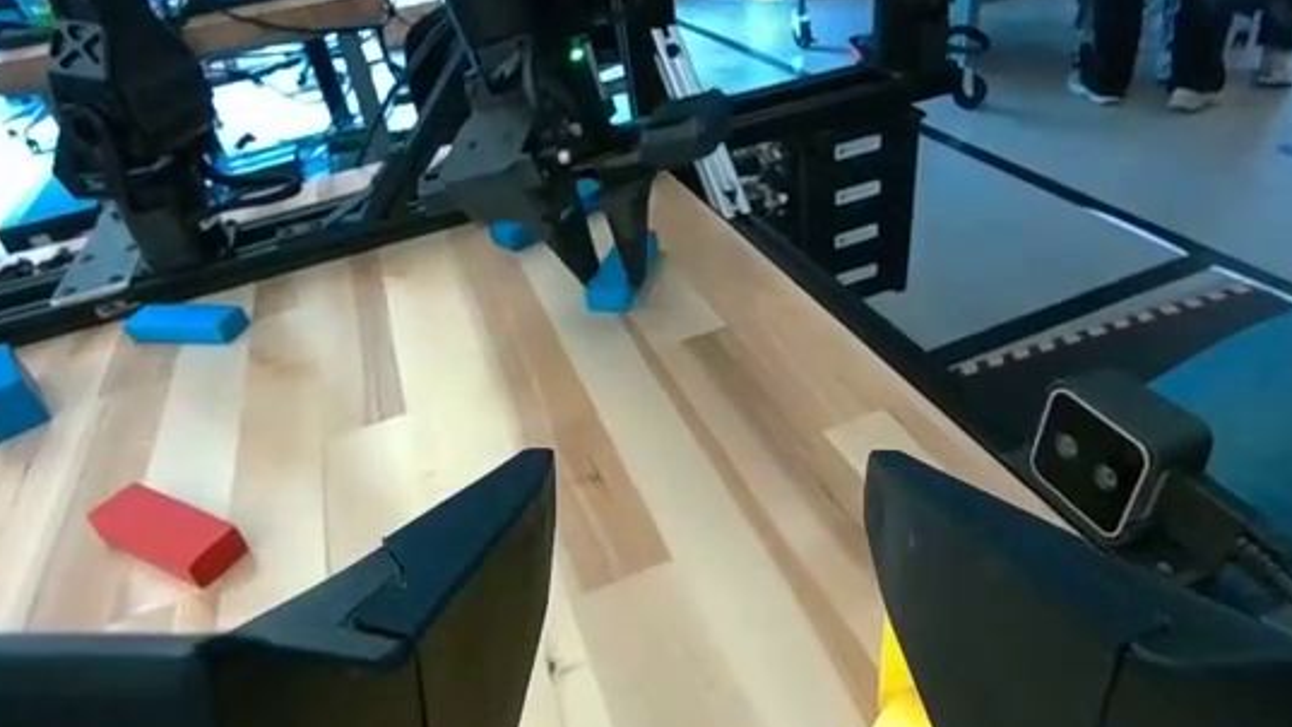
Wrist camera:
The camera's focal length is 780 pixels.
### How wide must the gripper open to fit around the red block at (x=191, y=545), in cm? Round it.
3

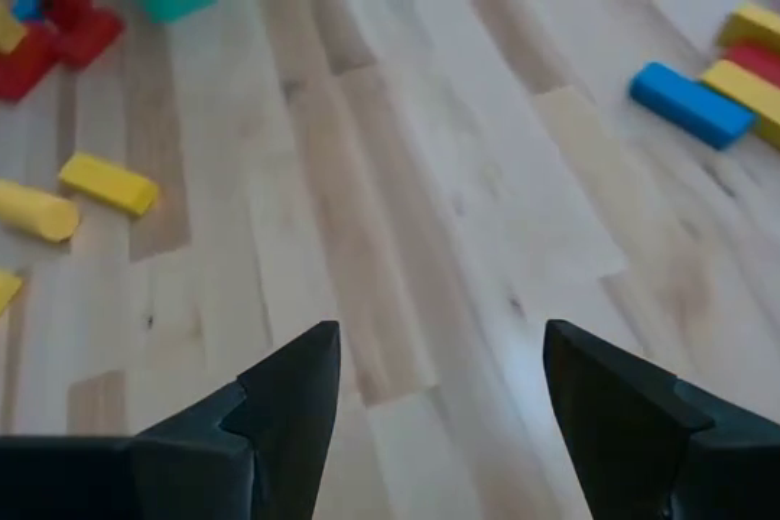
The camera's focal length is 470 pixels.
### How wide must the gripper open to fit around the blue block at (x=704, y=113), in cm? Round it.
3

